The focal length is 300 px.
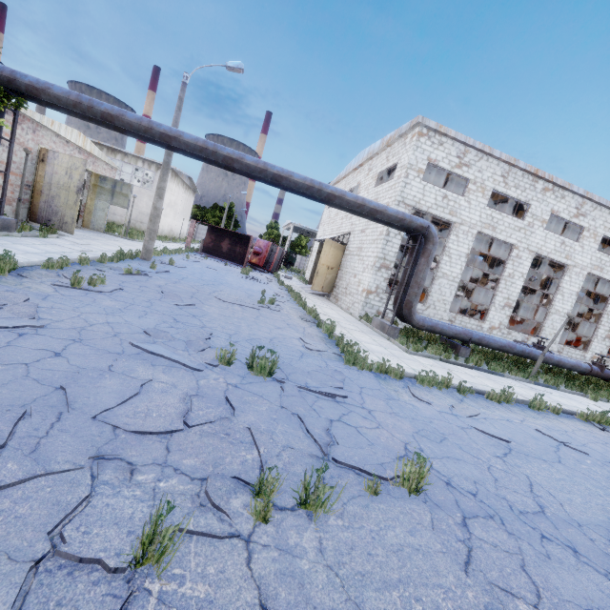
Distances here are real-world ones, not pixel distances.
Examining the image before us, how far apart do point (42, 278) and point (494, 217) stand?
2137 centimetres

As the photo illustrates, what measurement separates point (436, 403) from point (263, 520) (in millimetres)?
5300

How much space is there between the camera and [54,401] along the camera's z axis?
10.6 feet

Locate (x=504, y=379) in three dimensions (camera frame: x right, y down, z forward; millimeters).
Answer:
(7866, 2948, 12016)

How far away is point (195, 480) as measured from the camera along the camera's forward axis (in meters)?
2.74

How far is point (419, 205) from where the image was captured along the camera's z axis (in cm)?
1739

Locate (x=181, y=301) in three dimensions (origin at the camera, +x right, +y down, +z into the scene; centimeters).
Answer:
(-369, -10, 911)

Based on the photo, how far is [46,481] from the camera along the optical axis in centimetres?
228

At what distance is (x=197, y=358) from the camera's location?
5375 millimetres

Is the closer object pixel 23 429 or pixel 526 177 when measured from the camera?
pixel 23 429

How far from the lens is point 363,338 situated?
11797mm

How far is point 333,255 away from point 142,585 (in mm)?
21923

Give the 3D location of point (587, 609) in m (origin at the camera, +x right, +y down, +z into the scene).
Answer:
(2.42, 2.61, 2.62)

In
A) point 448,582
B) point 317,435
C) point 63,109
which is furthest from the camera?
point 63,109

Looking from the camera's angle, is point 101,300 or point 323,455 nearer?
point 323,455

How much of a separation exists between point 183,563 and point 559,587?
3.30 m

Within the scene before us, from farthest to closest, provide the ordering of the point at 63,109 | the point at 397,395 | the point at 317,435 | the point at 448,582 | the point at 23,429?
the point at 63,109 → the point at 397,395 → the point at 317,435 → the point at 23,429 → the point at 448,582

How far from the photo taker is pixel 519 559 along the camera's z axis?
2.96 metres

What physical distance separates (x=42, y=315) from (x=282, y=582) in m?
5.69

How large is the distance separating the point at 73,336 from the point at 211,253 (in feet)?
93.3

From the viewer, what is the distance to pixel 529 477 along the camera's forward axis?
4.64 metres

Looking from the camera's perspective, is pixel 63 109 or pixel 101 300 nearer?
pixel 101 300

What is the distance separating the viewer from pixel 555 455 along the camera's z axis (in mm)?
5844
